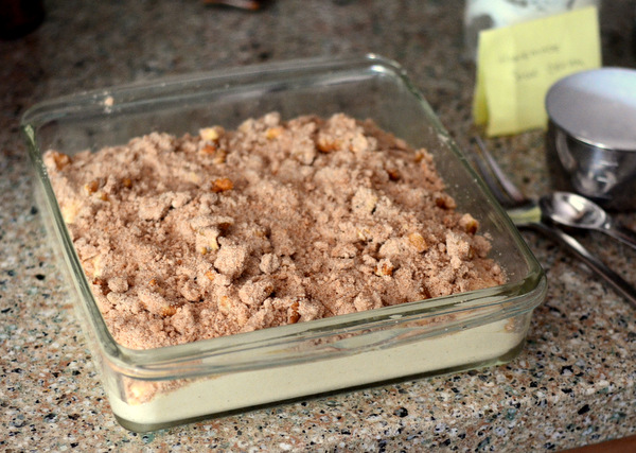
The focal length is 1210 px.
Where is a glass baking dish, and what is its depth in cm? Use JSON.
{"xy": [298, 344], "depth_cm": 50.7}
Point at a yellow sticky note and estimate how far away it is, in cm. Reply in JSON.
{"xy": [530, 67], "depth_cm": 70.3}
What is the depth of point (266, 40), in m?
0.812
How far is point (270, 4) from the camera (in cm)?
85.0
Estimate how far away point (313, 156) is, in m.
0.619
